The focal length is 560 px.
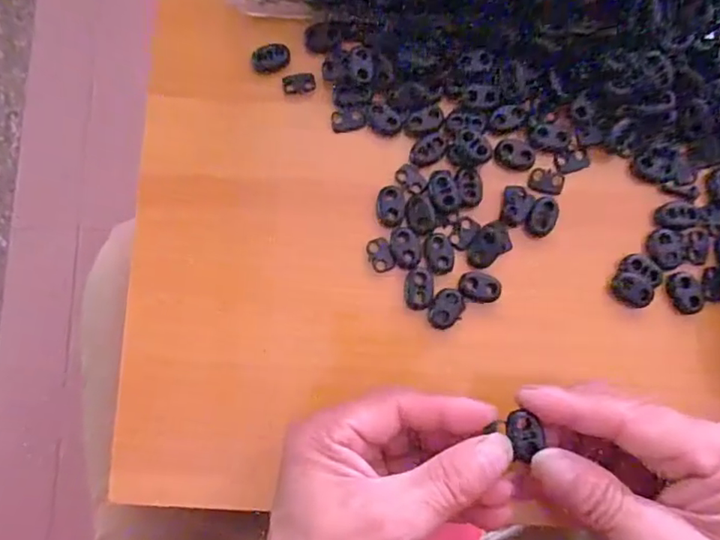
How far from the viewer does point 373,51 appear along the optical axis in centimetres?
30.5

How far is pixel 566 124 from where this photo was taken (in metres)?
0.308

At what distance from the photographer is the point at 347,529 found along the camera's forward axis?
207 mm

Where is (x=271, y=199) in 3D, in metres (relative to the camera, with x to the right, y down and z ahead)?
(-0.052, -0.041, 0.325)

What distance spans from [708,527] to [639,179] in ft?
0.574

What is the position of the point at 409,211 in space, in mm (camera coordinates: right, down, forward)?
(27, -32, 301)

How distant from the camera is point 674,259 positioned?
0.299 meters

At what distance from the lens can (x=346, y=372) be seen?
0.343 metres

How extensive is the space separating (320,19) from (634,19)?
0.539 ft

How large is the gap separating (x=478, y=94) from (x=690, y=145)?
116 millimetres

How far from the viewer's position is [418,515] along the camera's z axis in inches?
8.30

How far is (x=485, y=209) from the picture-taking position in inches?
11.99

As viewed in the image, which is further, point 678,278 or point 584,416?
point 678,278

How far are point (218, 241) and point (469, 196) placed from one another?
0.470ft

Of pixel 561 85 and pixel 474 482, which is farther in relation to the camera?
pixel 561 85

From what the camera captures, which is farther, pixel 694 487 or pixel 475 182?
pixel 475 182

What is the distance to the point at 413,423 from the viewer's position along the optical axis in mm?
242

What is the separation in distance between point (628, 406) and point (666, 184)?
14.0 cm

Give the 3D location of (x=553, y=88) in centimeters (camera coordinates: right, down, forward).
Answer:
(10.4, -9.8, 30.5)

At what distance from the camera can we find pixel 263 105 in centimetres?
31.7

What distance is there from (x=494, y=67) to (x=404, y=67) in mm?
48
